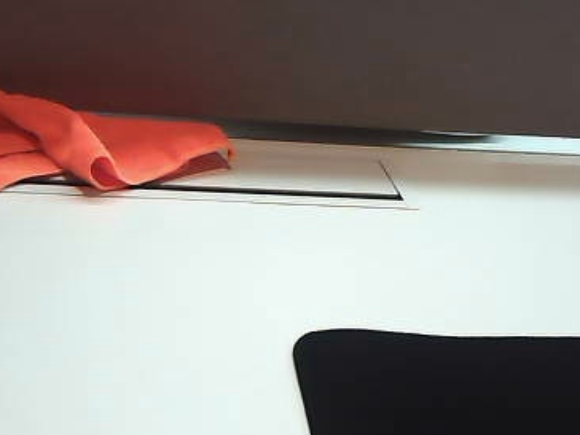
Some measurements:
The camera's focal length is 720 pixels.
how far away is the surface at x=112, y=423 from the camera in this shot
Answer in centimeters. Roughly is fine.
Estimated at 34 cm.

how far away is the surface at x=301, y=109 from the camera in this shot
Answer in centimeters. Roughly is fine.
Estimated at 70 cm.

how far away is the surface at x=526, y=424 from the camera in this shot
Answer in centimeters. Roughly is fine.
Estimated at 36 cm.

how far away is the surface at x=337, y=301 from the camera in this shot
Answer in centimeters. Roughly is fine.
Estimated at 45 cm.

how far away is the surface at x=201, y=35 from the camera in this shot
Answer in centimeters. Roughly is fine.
Estimated at 66 cm.

